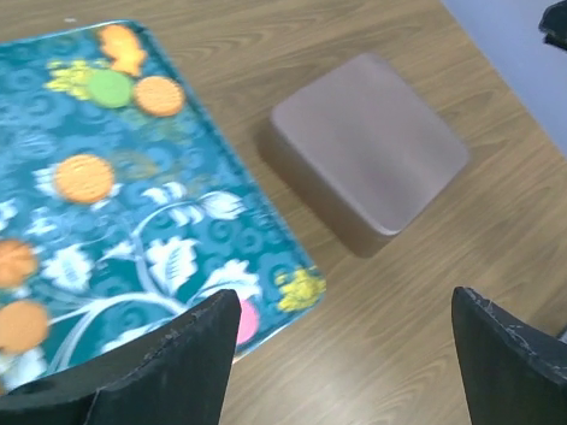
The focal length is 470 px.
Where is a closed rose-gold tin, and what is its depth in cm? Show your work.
Location: (367, 151)
Edge pixels: (302, 88), (422, 211)
Span in the image = √((422 − 302)² + (211 − 88)²) = 172 px
Real span ≈ 18.2 cm
Depth = focal length × real span ÷ span in the image = 470 × 18.2 ÷ 172 = 49.7 cm
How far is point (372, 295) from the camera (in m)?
0.505
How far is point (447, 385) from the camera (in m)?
0.498
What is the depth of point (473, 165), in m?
0.643
